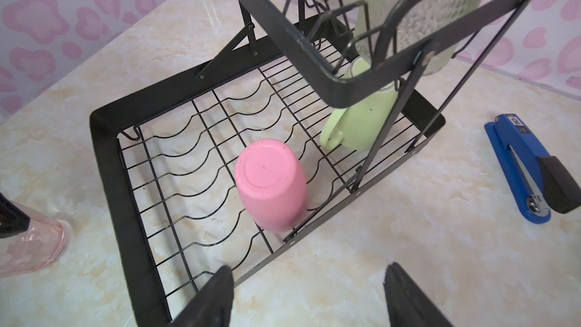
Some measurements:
Sweeping your eyes across the image from right to left, which do you reach first, the upturned solid pink cup near (269, 184) or the pale-green mug near (359, 126)? Answer: the pale-green mug
If the upturned solid pink cup near (269, 184) slid steadily rightward across the picture while the pale-green mug near (359, 126) stayed put, would their side-to-side gap shrink at first? Answer: yes
